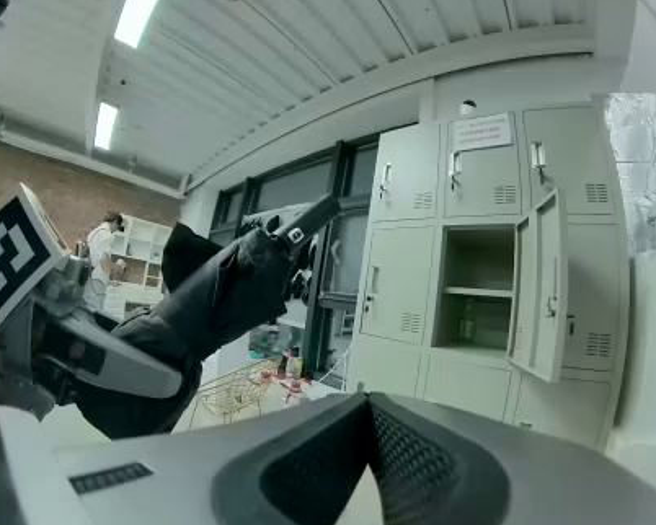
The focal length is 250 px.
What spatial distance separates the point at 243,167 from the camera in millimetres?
3147

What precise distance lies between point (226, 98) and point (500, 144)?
104.37 inches

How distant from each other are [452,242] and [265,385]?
1.36 metres

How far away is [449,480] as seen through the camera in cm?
4.8

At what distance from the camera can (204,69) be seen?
189.7cm

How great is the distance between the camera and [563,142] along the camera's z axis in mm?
533

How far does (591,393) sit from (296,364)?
1.82 metres

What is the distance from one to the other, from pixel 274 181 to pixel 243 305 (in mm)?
3200

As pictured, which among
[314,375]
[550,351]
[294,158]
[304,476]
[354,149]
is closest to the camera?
[304,476]

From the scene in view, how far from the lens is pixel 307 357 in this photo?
1935 mm

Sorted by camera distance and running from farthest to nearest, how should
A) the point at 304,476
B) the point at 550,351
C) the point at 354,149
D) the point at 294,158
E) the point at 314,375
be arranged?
1. the point at 294,158
2. the point at 354,149
3. the point at 314,375
4. the point at 550,351
5. the point at 304,476

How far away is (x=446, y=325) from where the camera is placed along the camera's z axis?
814mm

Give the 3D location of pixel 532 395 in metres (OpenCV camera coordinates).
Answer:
(0.557, 0.374, 0.483)

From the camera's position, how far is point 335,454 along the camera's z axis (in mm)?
77

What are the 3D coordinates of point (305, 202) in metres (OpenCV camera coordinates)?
(-0.240, -0.630, 2.612)

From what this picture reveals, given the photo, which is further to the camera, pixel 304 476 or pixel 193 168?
pixel 193 168

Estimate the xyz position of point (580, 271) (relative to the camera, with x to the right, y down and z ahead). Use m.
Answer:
(0.685, 0.016, 0.464)

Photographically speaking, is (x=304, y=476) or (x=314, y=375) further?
(x=314, y=375)

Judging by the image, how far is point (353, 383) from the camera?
88.6 cm

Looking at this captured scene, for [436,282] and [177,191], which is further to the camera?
[177,191]

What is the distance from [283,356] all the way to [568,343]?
1.82 meters

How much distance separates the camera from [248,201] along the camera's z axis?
336.5cm

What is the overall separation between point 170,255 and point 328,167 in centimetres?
248.0
